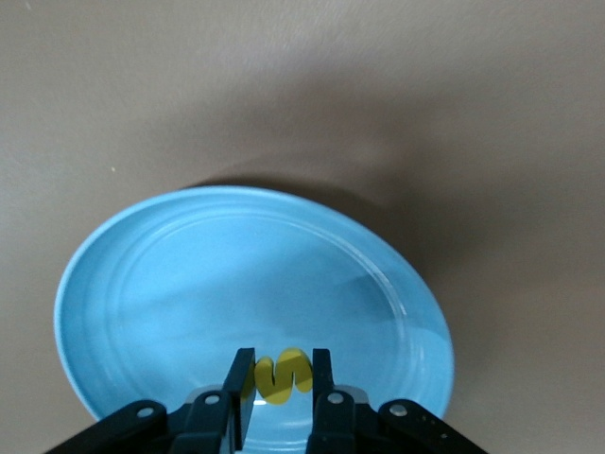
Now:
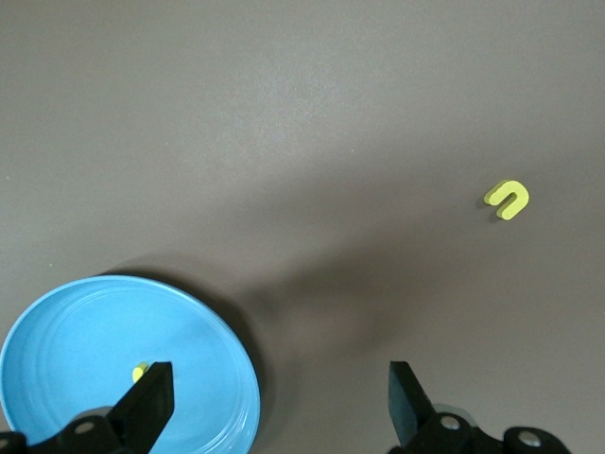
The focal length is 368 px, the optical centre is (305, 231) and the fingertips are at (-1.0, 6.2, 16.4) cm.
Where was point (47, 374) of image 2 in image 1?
[122, 324]
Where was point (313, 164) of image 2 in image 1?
out of view
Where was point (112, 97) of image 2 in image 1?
out of view
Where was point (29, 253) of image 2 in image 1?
[78, 150]
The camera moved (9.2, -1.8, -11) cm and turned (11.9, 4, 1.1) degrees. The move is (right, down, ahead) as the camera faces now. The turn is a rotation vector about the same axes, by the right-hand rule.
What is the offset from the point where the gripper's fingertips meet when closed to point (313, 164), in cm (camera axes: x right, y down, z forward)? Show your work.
Same point in image 1: out of view, so can't triangulate
Depth ≈ 25.8 cm
Right of the camera = (x - centre x) * depth / focal length = (313 - 305) * 25.8 / 368 = 0.6 cm
Down from the camera = (y - centre y) * depth / focal length = (164 - 231) * 25.8 / 368 = -4.7 cm
Offset = (right, down, depth) - fingertips = (0.6, -4.7, 25.8) - (-1.0, 6.2, 16.4) = (1.6, -10.9, 9.4) cm
If I closed now, would that point be between the fingertips? no
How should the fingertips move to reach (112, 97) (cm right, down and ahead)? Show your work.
Same point in image 1: out of view, so can't triangulate
Depth ≈ 25.2 cm
Right of the camera = (x - centre x) * depth / focal length = (112 - 305) * 25.2 / 368 = -13.2 cm
Down from the camera = (y - centre y) * depth / focal length = (97 - 231) * 25.2 / 368 = -9.2 cm
Offset = (right, down, depth) - fingertips = (-13.2, -9.2, 25.2) - (-1.0, 6.2, 16.4) = (-12.2, -15.4, 8.8) cm
If I closed now, would that point be between the fingertips? no
